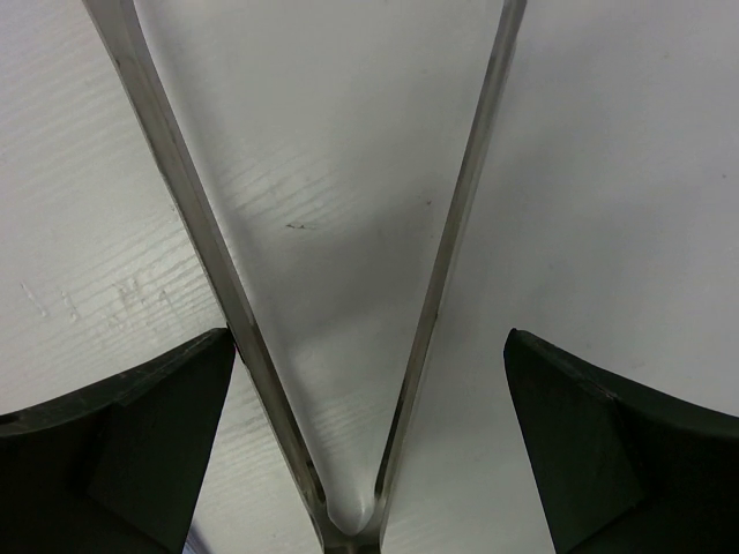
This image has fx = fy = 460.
camera-to-surface at [311, 38] minus camera-to-surface at [116, 489], in mm? Just the number.
=> 64
Tell me how far into the scene the surface at [148, 166] sits, measured from the camera. In mm, please. Just the number.
=> 154
Find the real distance, not the image one, between the surface at [311, 38] and the surface at [39, 57]. In mm, please. Just the number.
=> 89
how far away is the surface at [96, 515] from the camera in this shot
In mm, please. Just the number.
=> 79
In this picture, how far from the camera is the surface at [650, 455], in mm? Just the number.
=> 70
Check if the surface at [47, 489] is closer to camera than the surface at [39, 57]. Write 1 for yes and 0 for no.
=> 1
Can you measure the surface at [650, 455] to the surface at [96, 515], in mm? Just the number.
=> 93
